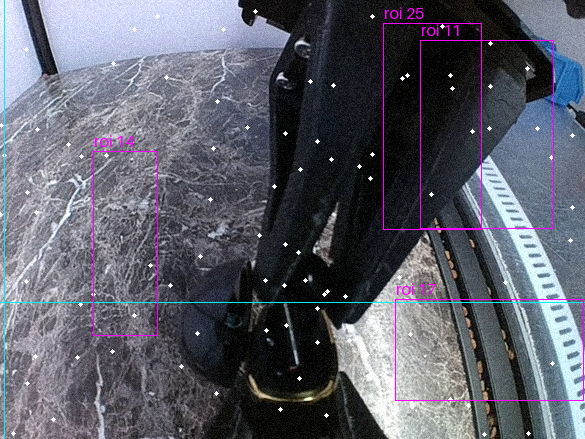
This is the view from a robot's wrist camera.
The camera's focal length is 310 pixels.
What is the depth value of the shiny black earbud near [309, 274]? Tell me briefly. Around 7.3 centimetres.
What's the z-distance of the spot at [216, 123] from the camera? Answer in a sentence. I'd estimate 34.7 centimetres.
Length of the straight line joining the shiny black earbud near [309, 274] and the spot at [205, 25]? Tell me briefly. Around 66.9 centimetres.
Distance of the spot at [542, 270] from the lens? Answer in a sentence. The depth is 21.2 centimetres.
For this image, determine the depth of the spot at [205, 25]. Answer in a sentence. The spot at [205, 25] sits about 56.0 centimetres away.
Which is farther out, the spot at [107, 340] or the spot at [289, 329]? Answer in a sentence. The spot at [107, 340] is deeper.
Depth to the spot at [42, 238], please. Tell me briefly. Roughly 23.1 centimetres from the viewpoint.
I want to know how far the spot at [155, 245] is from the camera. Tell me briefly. About 23.1 centimetres.
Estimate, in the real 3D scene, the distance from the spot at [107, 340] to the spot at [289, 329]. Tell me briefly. About 16.8 centimetres, straight-line.
